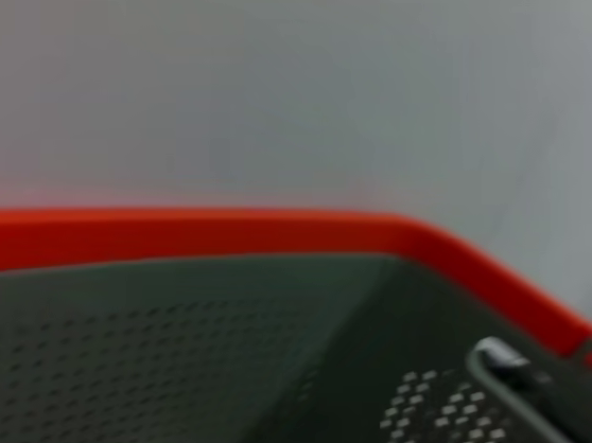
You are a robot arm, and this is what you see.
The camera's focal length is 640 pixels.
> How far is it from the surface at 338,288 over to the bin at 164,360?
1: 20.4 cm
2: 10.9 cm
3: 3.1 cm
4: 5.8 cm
2: 10.9 cm
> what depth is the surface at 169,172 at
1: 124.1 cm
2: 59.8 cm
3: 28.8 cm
3: 28.8 cm
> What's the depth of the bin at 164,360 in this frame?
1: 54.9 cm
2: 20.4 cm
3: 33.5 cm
3: 33.5 cm
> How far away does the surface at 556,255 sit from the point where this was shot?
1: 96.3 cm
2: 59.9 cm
2: 59.9 cm
